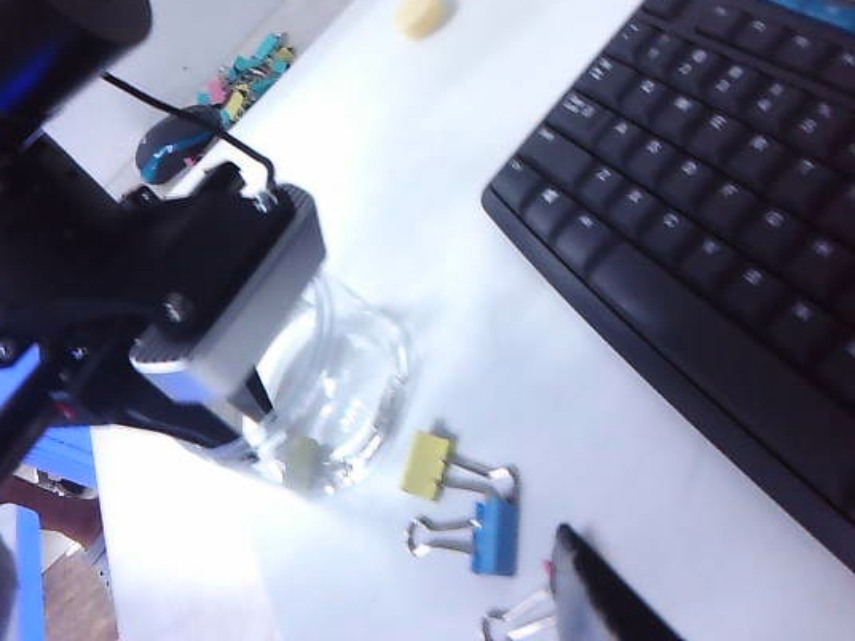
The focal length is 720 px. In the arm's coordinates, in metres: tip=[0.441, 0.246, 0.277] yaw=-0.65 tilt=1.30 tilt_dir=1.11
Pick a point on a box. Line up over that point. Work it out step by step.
Box: pixel (342, 404)
Spot straight below the gripper: below the image
Gap right in the image: about -0.127 m
Gap up in the image: about 0.141 m
Image right, in the arm's axes = (cos(yaw), sin(yaw)) = (cos(-0.65), sin(-0.65)) = (0.796, -0.605)
Image up, in the arm's axes = (-sin(yaw), cos(yaw)) = (0.605, 0.796)
Move = gap right * image right + gap up * image up = -0.127 * (0.796, -0.605) + 0.141 * (0.605, 0.796) = (-0.016, 0.189) m
Target = tip + move = (0.441, 0.246) + (-0.016, 0.189) = (0.425, 0.435) m
Length of the move = sqrt((-0.016)^2 + 0.189^2) = 0.190 m
Lined up already (within 0.02 m)? 0.190 >= 0.02, so no
